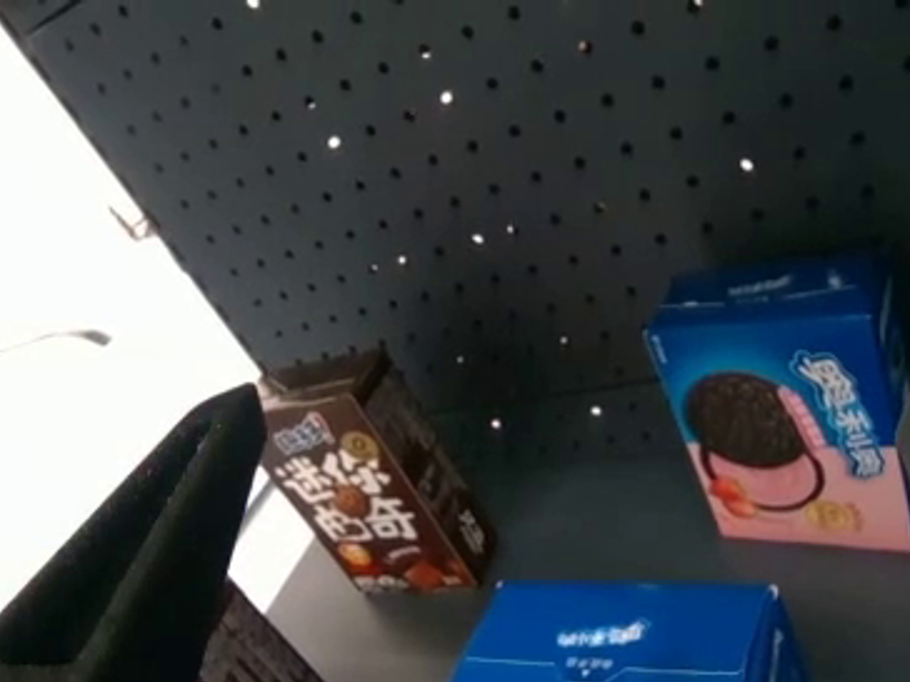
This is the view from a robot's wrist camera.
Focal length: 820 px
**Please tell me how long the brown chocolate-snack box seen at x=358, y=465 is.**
154 mm

